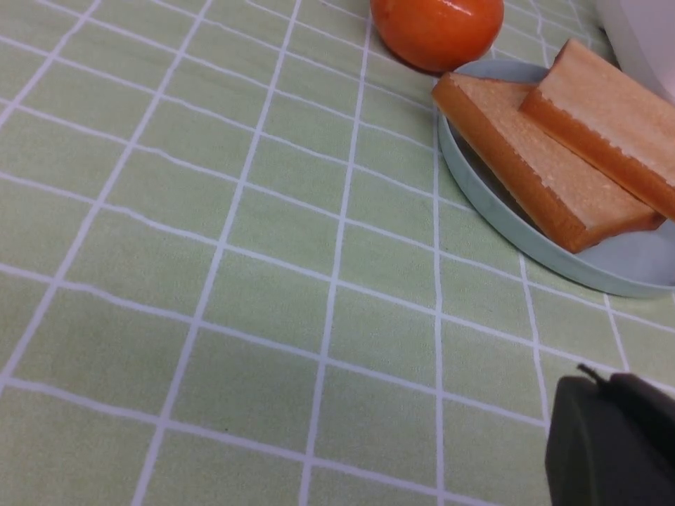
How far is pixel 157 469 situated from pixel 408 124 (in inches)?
9.18

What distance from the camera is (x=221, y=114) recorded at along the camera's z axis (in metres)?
0.293

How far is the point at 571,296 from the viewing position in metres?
0.306

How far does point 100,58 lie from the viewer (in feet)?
0.937

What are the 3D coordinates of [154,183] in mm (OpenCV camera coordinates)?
(-71, -27, 249)

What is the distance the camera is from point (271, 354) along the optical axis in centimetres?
21.9

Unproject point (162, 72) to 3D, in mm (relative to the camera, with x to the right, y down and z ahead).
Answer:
(-80, -83, 296)

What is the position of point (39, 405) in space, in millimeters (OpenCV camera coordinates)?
(-83, 42, 179)

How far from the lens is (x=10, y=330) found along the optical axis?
0.622 feet

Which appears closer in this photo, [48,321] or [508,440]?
[48,321]

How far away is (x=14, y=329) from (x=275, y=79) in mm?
189

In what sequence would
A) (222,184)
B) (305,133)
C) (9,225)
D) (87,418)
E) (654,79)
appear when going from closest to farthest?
(87,418), (9,225), (222,184), (305,133), (654,79)

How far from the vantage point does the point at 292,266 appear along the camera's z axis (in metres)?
0.250

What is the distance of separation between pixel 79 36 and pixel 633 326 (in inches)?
11.55

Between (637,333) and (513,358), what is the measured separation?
85 millimetres

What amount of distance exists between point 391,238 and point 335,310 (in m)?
0.055

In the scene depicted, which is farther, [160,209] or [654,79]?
[654,79]

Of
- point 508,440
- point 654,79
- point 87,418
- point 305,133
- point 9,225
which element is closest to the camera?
point 87,418

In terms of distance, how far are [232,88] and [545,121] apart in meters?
0.166

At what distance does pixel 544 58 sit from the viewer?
18.92 inches

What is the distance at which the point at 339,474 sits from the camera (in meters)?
0.200

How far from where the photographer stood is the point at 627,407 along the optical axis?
0.331 feet

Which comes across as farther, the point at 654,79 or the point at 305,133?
the point at 654,79
